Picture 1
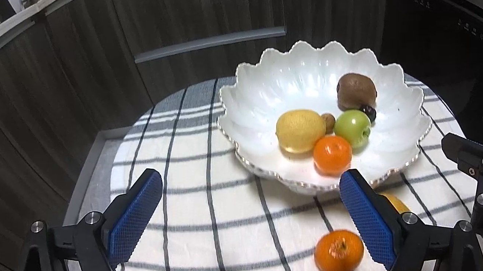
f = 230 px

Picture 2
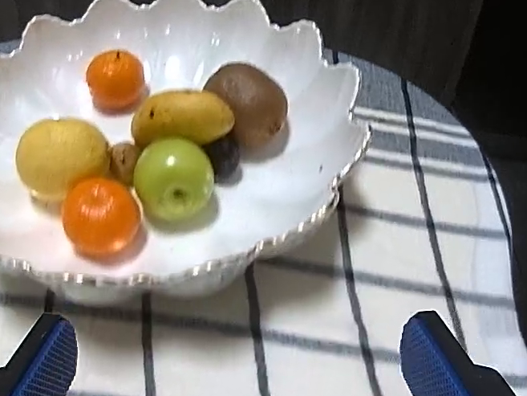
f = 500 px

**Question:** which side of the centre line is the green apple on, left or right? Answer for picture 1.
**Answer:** right

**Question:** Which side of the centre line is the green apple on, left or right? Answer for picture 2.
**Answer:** left

